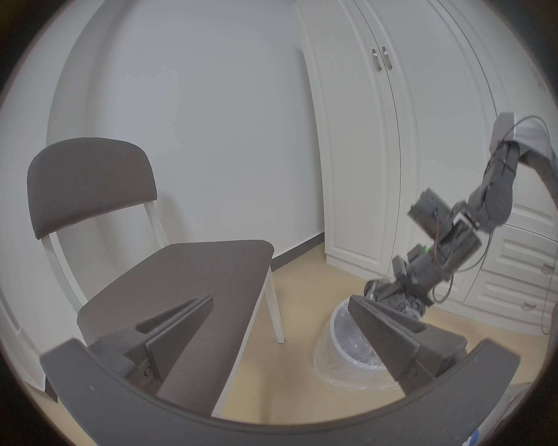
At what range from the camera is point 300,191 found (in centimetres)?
97.8

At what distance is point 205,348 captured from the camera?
12.1cm

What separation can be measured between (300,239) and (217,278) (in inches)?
33.90

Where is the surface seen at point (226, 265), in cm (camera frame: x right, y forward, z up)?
(-10.4, 28.2, -8.4)

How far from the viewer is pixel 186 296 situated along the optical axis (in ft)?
0.658

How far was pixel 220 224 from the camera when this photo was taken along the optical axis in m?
0.697

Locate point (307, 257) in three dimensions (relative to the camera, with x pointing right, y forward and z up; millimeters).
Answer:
(202, 1057, -253)

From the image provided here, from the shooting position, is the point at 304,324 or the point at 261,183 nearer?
the point at 304,324

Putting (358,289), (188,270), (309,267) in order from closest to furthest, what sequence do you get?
(188,270), (358,289), (309,267)

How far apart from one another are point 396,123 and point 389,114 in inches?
1.89

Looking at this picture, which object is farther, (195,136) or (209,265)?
(195,136)

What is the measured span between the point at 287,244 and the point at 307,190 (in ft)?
1.278

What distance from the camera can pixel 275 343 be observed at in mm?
488

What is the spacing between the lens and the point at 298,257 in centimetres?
107.8

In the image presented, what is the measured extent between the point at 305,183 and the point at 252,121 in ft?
1.684

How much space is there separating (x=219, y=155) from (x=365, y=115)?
667 millimetres

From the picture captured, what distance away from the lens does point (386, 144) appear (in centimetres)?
47.3

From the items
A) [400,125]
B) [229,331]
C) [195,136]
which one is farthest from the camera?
[195,136]

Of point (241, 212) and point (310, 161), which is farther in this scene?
point (310, 161)

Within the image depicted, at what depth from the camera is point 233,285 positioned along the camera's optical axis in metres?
0.223

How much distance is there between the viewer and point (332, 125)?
63.1cm

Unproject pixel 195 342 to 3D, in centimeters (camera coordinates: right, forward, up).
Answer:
(-9.4, 12.6, -13.4)

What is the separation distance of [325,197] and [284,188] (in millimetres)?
246
